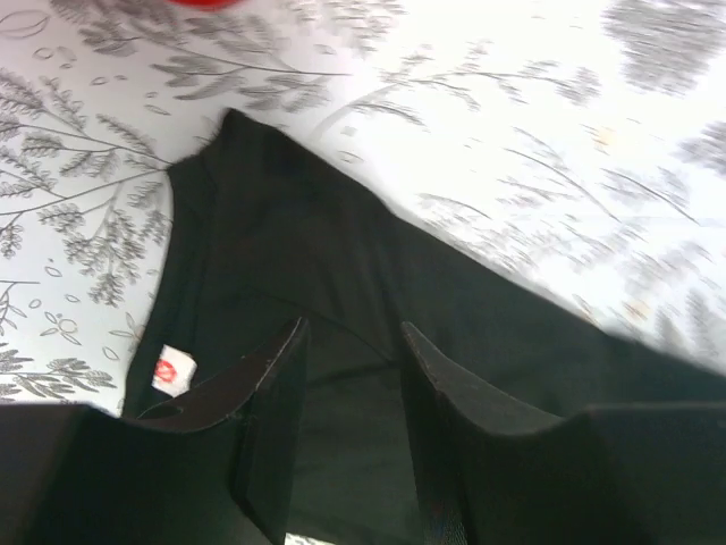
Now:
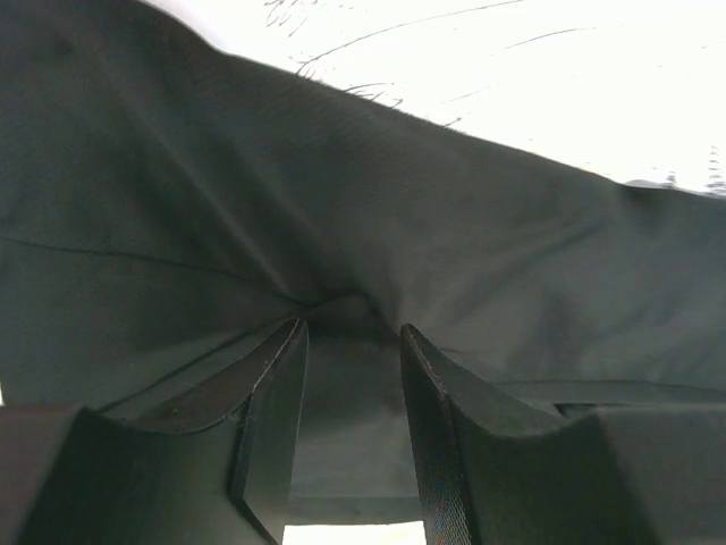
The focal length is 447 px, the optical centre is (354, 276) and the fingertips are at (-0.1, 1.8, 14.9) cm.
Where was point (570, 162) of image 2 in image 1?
[569, 309]
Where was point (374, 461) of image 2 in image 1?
[395, 500]
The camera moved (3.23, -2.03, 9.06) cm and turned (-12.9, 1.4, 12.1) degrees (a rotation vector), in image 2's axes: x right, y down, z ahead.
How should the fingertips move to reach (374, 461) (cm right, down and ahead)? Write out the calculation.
In image 1: (395, 500)
Lens distortion: small
Without the rotation = (395, 500) rotated by (12.9, -1.4, -12.1) degrees = (414, 374)
Shift in y = 374 - 461 = -87 px
Pixels from centre = 374 - 276 = 98 px
Depth = (focal length · move down - pixels from centre · move ahead) / shift = (447 · (-2.03) - 98 · 9.06) / (-87) = (-907.41 - 887.88) / (-87) = -1795.29 / (-87) = 20.6 cm
Right of the camera = (x - centre x) · depth / focal length = (374 - 354) · 20.6 / 447 = 0.9 cm
Down from the camera = (y - centre y) · depth / focal length = (461 - 276) · 20.6 / 447 = 8.5 cm
From the fingertips = (right, down, depth) - fingertips = (0.9, 8.5, 20.6) - (-0.1, 1.8, 14.9) = (1.0, 6.7, 5.7) cm
Between the fingers? no
